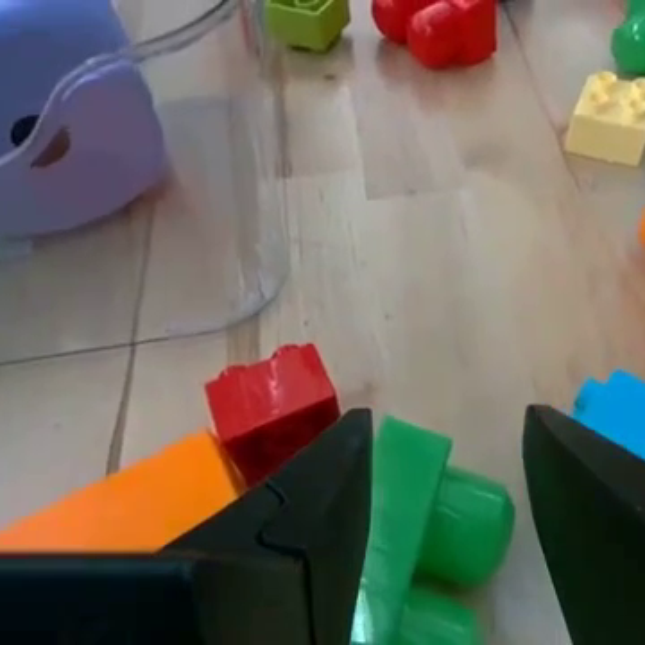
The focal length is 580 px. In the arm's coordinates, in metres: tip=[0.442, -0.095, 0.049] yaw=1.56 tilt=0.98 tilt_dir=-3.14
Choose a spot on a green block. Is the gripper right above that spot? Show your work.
Green block: at (421, 520)
Spot straight below the gripper: (446, 496)
Offset right in the image: about -0.006 m
Offset up in the image: about -0.007 m
Image right, in the arm's axes = (cos(yaw), sin(yaw)) = (cos(1.56), sin(1.56)) = (0.011, 1.000)
Image up, in the arm's axes = (-sin(yaw), cos(yaw)) = (-1.000, 0.011)
Move = offset right * image right + offset up * image up = -0.006 * (0.011, 1.000) + (-0.007) * (-1.000, 0.011) = (0.007, -0.006) m
New position = tip + move = (0.442, -0.095) + (0.007, -0.006) = (0.449, -0.101) m
Distance to move = sqrt(0.007^2 + (-0.006)^2) = 0.009 m
Lined up (within 0.02 m)? 0.009 < 0.02, so yes
